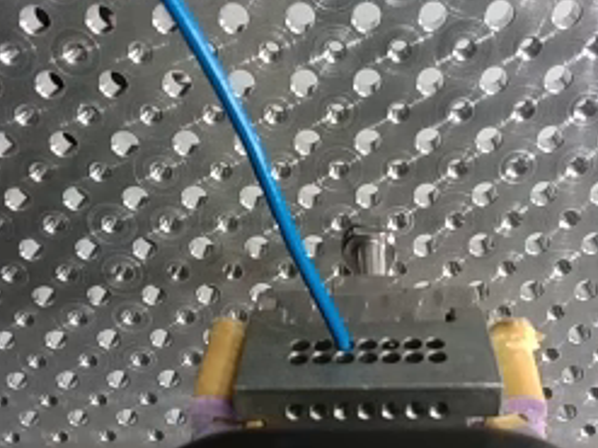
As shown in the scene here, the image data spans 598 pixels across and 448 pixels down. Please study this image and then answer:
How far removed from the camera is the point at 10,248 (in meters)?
0.28

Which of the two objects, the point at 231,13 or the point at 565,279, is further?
the point at 565,279

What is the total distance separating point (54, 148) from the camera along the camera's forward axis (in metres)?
0.26

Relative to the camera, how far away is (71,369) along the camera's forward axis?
30.7cm

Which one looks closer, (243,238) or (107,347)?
(243,238)

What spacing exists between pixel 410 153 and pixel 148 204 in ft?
0.31

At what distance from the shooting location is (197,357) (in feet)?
1.00

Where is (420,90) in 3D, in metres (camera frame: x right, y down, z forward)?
(0.040, -0.044, 0.239)

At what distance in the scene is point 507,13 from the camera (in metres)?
0.22

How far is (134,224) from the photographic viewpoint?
0.27 meters

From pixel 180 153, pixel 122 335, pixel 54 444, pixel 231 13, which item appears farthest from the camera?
pixel 54 444

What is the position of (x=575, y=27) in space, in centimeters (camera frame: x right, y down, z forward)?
(8.7, -6.2, 22.5)

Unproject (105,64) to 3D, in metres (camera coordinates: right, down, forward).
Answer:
(-0.063, -0.052, 0.245)

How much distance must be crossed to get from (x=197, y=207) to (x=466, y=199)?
0.10 metres

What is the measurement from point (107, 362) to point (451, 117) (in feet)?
0.56

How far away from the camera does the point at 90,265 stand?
28.3 centimetres

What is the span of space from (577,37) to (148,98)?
5.54 inches

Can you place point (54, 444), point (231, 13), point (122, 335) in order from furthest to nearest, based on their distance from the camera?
1. point (54, 444)
2. point (122, 335)
3. point (231, 13)

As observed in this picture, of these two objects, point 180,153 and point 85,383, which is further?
point 85,383

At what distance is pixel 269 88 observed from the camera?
0.798 feet

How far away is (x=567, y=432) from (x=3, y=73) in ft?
0.85

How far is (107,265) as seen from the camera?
28.2 centimetres

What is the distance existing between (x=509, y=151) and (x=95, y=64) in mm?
141
